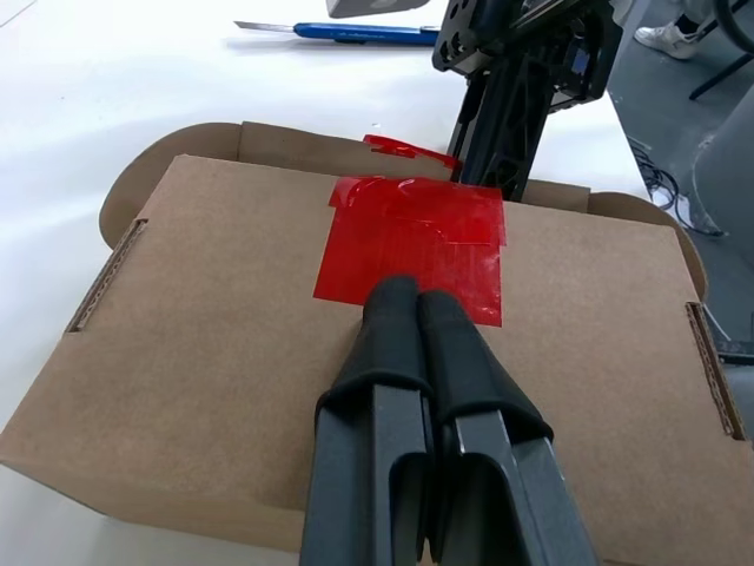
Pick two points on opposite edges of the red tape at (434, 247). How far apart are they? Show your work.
Actual size ~ 4.5 cm
Endpoints: (329, 231), (500, 258)
Size in the image = sqrt((500 - 329)**2 + (258 - 231)**2) = 173 px
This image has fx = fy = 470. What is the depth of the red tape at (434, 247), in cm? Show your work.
Depth = focal length * actual size / size in the image = 470 * 4.5 / 173 = 12.2 cm
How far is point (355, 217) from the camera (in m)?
0.12
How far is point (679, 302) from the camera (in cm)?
11.7
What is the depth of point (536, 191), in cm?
17.4
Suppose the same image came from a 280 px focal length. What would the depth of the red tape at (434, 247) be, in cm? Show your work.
Depth = focal length * actual size / size in the image = 280 * 4.5 / 173 = 7.3 cm
